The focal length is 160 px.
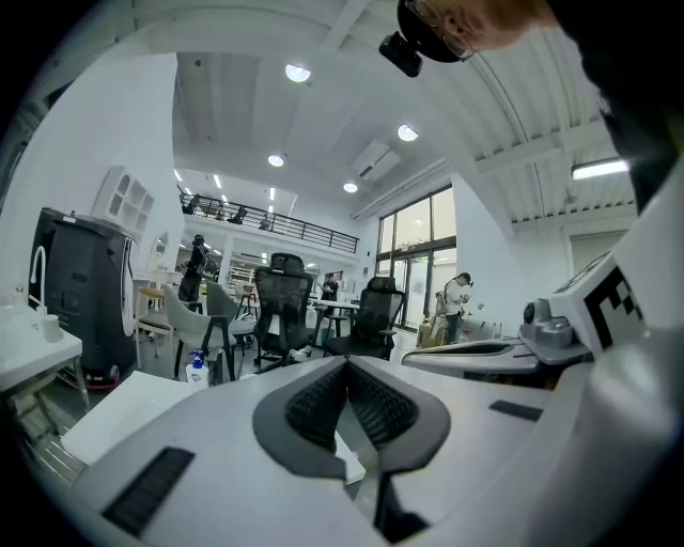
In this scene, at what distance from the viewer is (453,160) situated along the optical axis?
124.7 centimetres

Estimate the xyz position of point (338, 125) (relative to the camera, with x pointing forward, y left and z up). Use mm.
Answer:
(3653, 176, 4304)

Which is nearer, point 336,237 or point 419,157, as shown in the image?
point 419,157

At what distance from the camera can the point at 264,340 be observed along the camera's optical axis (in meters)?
1.180

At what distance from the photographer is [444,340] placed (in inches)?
109.81

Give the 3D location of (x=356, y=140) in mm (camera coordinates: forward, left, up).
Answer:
(4045, -364, 4076)

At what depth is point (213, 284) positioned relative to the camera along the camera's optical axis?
1.133 metres

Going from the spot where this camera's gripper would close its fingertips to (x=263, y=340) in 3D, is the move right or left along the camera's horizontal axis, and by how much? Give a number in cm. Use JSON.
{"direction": "left", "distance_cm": 66.5}

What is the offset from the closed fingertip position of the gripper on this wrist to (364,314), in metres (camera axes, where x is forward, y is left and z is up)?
(1.591, -0.214, -0.378)

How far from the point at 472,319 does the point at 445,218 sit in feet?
9.366

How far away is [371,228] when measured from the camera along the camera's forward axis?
6.563 meters

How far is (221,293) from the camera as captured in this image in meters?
1.097

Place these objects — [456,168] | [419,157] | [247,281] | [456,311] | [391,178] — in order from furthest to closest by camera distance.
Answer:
[247,281]
[391,178]
[419,157]
[456,311]
[456,168]

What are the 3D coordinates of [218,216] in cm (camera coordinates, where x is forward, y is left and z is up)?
(495.2, 471.4, 219.6)

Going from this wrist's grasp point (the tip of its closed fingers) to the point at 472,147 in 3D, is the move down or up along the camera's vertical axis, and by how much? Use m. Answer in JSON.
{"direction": "up", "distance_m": 1.407}

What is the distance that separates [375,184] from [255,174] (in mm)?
4665

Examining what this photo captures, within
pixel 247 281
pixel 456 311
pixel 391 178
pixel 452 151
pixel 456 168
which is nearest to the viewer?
pixel 452 151

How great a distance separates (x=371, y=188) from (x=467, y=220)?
399.2cm

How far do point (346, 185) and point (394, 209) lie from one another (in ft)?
6.620

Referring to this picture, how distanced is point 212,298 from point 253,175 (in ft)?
20.136

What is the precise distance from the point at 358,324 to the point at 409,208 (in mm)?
5023

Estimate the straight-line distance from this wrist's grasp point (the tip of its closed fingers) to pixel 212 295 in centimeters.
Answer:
154.3

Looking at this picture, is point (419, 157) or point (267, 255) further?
point (267, 255)

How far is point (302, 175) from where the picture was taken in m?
5.707

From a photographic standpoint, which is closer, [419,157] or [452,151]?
[452,151]

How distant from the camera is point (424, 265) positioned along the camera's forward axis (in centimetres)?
443.3

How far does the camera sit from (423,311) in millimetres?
4138
